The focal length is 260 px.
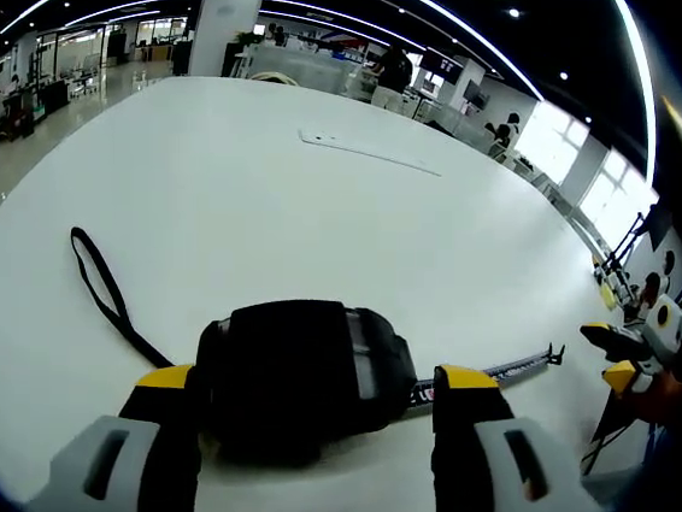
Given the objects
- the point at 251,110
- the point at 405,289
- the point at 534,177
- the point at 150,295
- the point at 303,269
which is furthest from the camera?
the point at 534,177

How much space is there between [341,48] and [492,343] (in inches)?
249.91

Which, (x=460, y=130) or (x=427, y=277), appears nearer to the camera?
(x=427, y=277)

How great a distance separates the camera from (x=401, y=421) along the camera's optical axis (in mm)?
132

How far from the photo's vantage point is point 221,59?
3273 mm

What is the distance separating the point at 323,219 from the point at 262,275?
3.70 inches

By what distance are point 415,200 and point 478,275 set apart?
14.2 cm

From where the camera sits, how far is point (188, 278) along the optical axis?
153 millimetres

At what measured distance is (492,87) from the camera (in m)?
4.598

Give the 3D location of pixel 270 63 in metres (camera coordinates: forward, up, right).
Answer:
(0.861, 0.858, -0.301)

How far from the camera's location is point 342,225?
25.1 centimetres

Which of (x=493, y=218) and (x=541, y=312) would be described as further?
(x=493, y=218)

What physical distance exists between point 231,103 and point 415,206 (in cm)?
44.5

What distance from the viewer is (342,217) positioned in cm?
26.1

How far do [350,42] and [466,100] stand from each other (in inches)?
123.58

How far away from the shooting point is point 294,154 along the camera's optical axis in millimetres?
333

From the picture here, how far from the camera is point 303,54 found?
34.34 inches

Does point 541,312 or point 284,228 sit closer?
point 284,228

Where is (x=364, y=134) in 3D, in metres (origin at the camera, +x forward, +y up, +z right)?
(0.517, 0.269, 0.054)

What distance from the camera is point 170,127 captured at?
0.982 feet

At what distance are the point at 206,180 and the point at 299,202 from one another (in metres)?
0.104

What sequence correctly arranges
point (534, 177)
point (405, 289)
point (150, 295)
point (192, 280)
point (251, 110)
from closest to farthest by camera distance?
point (150, 295), point (192, 280), point (405, 289), point (251, 110), point (534, 177)

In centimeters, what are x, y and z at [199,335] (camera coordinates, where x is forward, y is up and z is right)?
(13.0, -4.8, -8.4)
